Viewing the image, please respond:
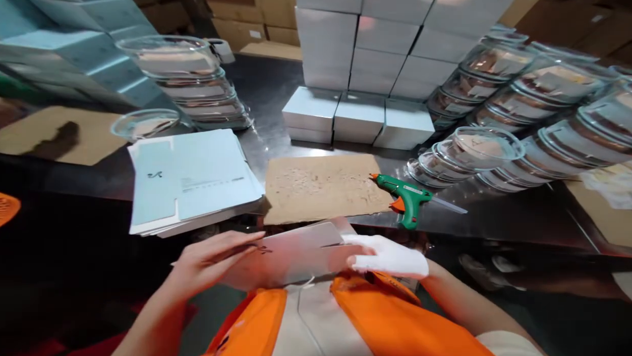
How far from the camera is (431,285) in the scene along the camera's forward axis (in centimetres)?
23.1

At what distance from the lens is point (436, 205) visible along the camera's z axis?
0.38 meters

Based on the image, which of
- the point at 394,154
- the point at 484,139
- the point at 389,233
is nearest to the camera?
the point at 484,139

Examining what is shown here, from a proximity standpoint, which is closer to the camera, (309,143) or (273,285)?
(273,285)

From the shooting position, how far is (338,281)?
36.6cm

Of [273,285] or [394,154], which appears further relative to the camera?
[394,154]

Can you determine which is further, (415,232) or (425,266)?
(415,232)

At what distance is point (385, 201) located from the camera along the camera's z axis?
1.366 feet

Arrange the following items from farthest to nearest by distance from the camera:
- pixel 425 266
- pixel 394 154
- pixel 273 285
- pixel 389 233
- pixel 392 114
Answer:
pixel 394 154
pixel 389 233
pixel 392 114
pixel 273 285
pixel 425 266

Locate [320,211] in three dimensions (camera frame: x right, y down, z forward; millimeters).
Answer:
(13, 112, 409)

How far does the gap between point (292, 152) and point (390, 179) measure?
31.8cm

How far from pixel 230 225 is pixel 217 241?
39.08 inches

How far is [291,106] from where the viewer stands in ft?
1.51

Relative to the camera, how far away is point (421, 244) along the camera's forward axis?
18.13 inches

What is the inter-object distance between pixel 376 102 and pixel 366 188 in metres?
0.34

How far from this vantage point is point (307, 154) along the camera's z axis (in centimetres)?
52.3

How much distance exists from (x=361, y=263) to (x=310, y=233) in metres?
0.09

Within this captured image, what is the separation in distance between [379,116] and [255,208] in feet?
1.52

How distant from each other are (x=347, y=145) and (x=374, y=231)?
511 mm

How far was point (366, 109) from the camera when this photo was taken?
0.45 metres

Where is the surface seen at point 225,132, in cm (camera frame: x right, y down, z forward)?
(-24.3, -16.7, 48.7)

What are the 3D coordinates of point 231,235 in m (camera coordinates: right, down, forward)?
(-0.128, 0.117, 0.270)

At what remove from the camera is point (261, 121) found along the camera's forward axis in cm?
64.9
